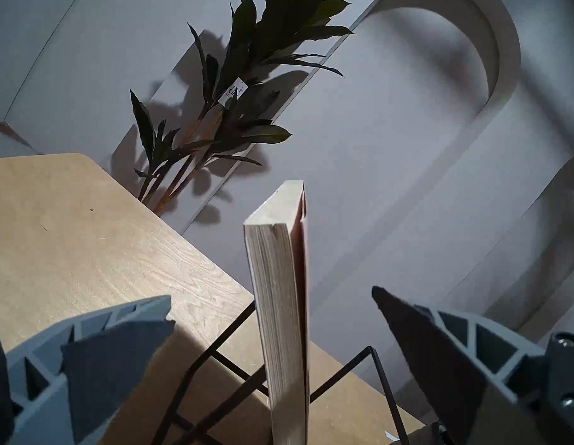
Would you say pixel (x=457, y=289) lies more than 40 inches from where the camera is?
yes
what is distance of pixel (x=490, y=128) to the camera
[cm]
Depth: 138.5 centimetres.
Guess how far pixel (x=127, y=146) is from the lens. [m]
1.395 metres or so.
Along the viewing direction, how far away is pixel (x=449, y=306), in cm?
Pixel (x=449, y=306) sits about 184.1 centimetres away.
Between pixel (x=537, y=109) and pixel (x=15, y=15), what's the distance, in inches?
I get 107.9 inches.
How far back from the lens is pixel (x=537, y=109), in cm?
Somewhere near 135.7 centimetres.
